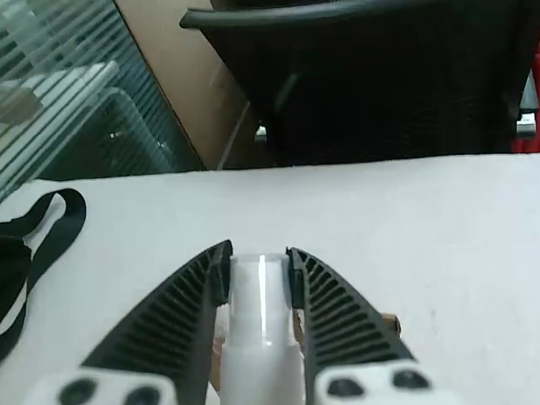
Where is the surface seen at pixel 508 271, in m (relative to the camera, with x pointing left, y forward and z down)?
(-0.233, 0.382, 0.068)

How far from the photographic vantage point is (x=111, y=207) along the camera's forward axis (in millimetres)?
658

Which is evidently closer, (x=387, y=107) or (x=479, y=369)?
(x=479, y=369)

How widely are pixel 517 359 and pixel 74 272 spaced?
547 millimetres

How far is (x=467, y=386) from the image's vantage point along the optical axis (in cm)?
32.5

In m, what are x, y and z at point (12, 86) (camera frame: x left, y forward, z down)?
(0.534, 0.831, -0.241)

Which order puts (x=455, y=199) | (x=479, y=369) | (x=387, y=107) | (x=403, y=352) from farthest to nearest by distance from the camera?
(x=387, y=107), (x=455, y=199), (x=479, y=369), (x=403, y=352)

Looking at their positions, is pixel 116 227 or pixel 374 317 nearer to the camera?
pixel 374 317

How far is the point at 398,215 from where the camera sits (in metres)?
0.481

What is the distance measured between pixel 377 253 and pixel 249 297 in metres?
0.351

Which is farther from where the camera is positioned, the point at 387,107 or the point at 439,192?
the point at 387,107

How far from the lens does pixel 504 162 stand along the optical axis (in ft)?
1.568

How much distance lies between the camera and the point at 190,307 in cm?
10.5

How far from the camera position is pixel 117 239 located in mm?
597

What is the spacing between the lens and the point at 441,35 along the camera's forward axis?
0.555 meters

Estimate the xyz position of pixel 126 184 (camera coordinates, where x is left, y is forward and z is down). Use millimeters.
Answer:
(250, 695, -32)

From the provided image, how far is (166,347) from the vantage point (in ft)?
0.297

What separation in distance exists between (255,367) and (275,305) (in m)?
0.020

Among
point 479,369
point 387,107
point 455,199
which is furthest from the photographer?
point 387,107

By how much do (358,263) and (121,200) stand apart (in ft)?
1.366

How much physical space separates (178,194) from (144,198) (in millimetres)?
62

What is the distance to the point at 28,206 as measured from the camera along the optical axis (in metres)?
0.702

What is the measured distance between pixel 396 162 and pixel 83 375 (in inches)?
20.32
